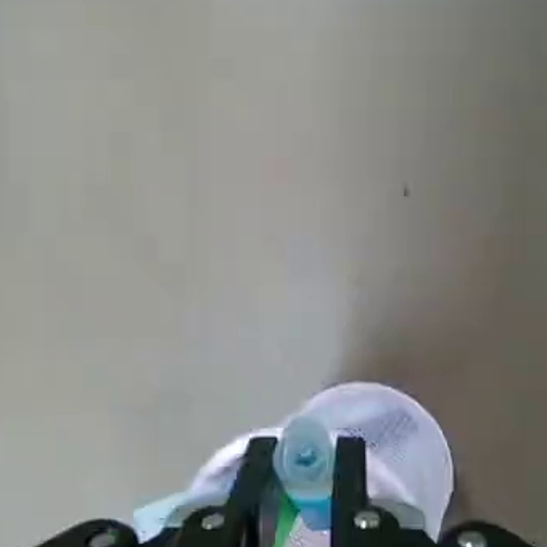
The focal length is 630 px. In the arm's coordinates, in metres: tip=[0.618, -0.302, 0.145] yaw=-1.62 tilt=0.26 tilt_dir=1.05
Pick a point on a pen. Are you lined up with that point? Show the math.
Pen: at (306, 464)
Where the gripper would land: (309, 471)
Error right in the image: about 0.002 m
Error up in the image: about 0.004 m
Image right, in the arm's axes = (cos(yaw), sin(yaw)) = (cos(-1.62), sin(-1.62)) = (-0.049, -0.999)
Image up, in the arm's axes = (-sin(yaw), cos(yaw)) = (0.999, -0.049)
Move = error right * image right + error up * image up = 0.002 * (-0.049, -0.999) + 0.004 * (0.999, -0.049) = (0.004, -0.002) m
New position = tip + move = (0.618, -0.302) + (0.004, -0.002) = (0.622, -0.304) m
Length of the move = sqrt(0.004^2 + (-0.002)^2) = 0.004 m
Lined up (within 0.02 m)? 0.004 < 0.02, so yes
